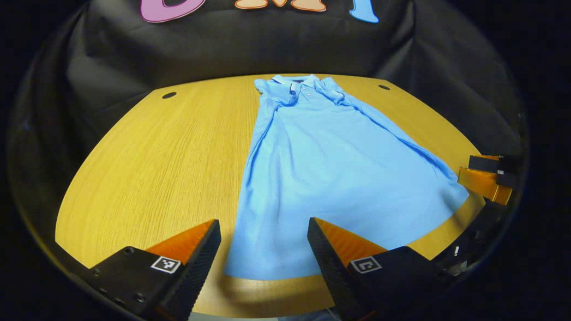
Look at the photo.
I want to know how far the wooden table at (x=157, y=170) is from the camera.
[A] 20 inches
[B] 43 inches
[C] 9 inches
[C]

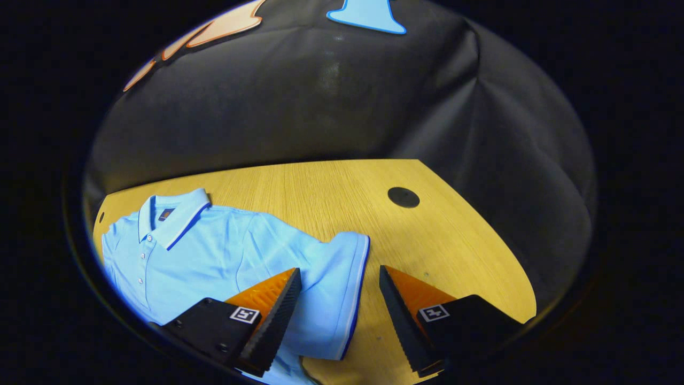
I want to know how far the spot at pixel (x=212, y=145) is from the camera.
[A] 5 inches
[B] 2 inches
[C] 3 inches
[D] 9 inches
[D]

